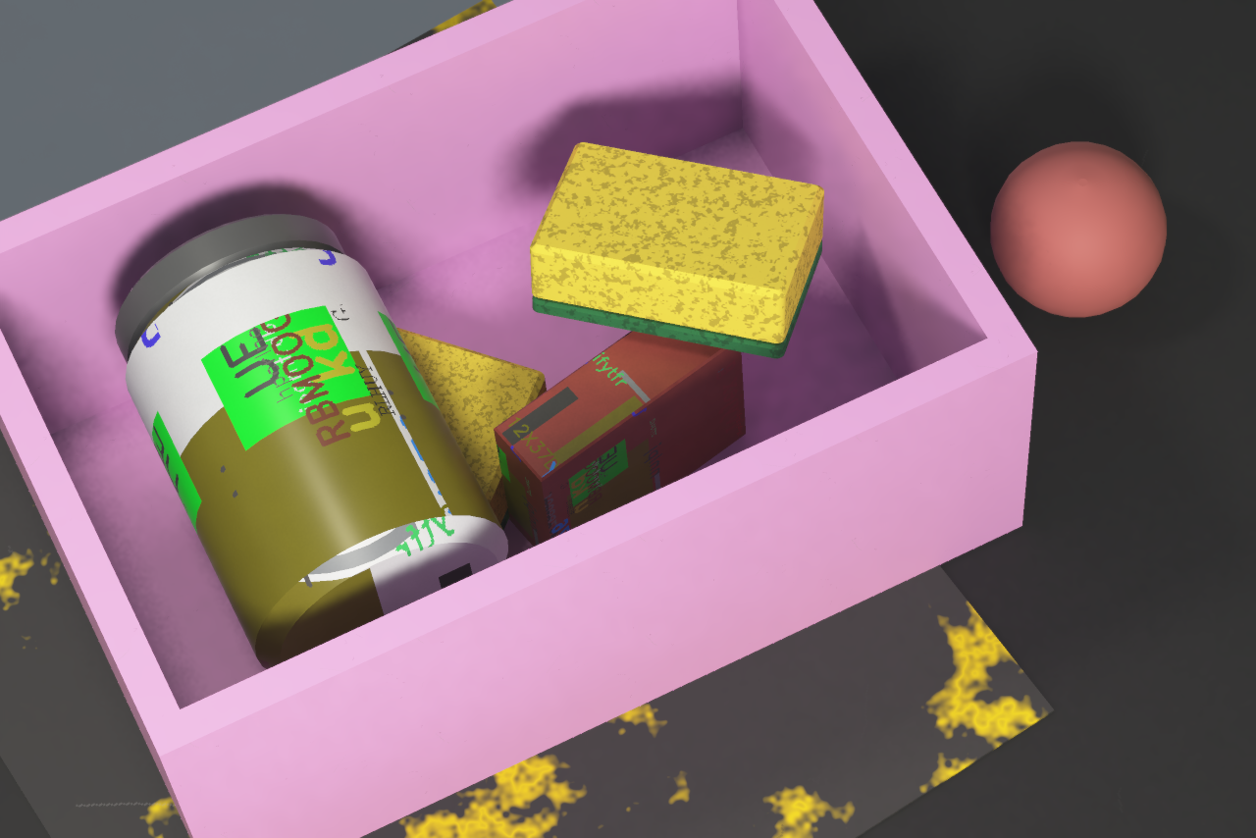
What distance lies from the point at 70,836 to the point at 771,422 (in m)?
0.279

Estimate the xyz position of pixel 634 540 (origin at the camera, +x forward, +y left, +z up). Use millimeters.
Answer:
(1119, -2, -37)

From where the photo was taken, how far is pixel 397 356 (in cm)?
117.5

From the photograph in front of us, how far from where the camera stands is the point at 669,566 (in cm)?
114.6

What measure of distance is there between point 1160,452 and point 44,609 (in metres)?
0.389

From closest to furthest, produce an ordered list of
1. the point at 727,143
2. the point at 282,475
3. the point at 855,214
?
1. the point at 282,475
2. the point at 855,214
3. the point at 727,143

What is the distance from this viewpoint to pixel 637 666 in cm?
119.5

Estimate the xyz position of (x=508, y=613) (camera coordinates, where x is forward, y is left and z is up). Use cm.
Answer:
(112.1, 3.7, -6.0)

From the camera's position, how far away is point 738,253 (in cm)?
118.5

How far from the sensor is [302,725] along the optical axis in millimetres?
1118

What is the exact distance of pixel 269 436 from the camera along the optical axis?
1.142m

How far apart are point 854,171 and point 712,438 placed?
0.108 meters

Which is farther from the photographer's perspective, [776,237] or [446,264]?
[446,264]

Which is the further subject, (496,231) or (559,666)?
(496,231)

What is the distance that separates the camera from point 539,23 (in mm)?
1214

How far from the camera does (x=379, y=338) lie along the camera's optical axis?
3.849 ft

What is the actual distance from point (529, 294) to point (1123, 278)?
211 mm
